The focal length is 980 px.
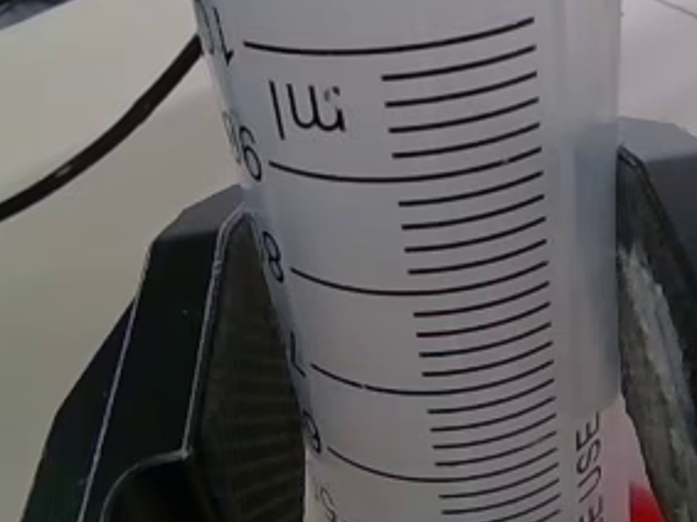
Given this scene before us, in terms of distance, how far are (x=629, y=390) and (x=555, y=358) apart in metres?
0.010

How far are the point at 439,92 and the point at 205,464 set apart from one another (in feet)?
0.099

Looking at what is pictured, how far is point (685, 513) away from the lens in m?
0.074

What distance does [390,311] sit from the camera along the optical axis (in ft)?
0.267

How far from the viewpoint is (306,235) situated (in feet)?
0.262

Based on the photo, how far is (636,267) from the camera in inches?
3.15

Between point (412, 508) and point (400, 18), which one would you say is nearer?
point (400, 18)

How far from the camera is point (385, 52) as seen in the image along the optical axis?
0.068 metres

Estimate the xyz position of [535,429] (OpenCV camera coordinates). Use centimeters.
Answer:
(1.7, 1.5, 8.9)

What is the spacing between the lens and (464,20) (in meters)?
0.067

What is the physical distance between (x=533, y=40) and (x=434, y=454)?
3.9cm

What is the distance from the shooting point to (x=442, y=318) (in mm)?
81

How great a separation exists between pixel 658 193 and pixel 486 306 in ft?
0.054

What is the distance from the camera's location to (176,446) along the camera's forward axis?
0.211 ft

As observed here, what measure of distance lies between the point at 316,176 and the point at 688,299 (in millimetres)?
29

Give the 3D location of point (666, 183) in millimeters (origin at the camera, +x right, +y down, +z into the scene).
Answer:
(25, -6, 77)

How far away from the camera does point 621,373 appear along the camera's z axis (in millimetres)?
93

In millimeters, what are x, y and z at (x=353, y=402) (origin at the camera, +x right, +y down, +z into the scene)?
(0, 12, 88)
